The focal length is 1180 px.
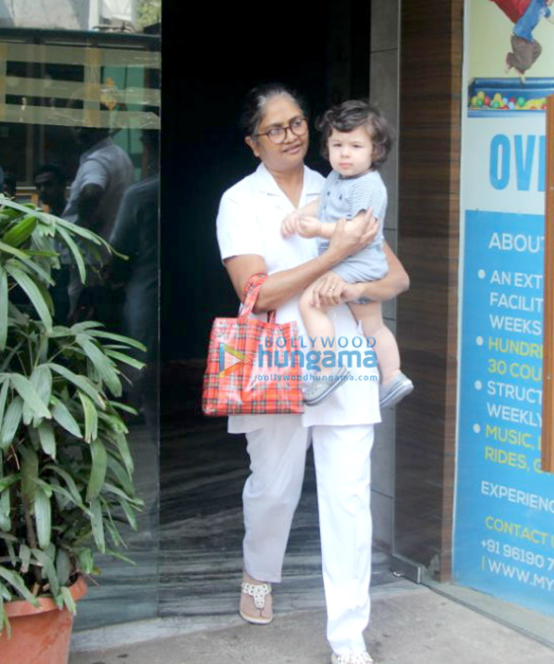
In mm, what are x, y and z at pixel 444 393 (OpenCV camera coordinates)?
(676, 248, 4762)

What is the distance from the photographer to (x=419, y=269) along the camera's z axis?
4.85 meters

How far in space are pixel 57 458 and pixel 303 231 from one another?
42.9 inches

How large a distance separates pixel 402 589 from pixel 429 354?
0.97 metres

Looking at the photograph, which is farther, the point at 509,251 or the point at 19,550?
the point at 509,251

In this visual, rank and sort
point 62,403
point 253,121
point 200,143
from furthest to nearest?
1. point 200,143
2. point 253,121
3. point 62,403

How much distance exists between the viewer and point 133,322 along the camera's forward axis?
4367 millimetres

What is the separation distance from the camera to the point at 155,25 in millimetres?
4250

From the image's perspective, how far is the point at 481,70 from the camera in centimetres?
452

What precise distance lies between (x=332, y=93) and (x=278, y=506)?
4.12m

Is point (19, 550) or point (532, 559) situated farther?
point (532, 559)

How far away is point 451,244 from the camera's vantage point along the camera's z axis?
4688mm

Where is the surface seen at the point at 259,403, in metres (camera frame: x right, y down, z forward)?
(-0.06, 0.24, 3.92)

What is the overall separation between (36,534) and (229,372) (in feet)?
2.70

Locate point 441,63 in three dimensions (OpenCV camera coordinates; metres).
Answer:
(0.65, -1.05, 4.64)

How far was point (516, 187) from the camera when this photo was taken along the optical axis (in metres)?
4.41

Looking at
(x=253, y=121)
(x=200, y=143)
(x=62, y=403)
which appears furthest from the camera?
(x=200, y=143)

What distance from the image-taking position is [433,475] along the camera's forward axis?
15.9ft

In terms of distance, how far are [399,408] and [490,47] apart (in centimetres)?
152

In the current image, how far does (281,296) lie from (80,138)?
3.05 ft

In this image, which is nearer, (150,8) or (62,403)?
(62,403)

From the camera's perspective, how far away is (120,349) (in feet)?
14.7

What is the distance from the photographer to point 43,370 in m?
3.47
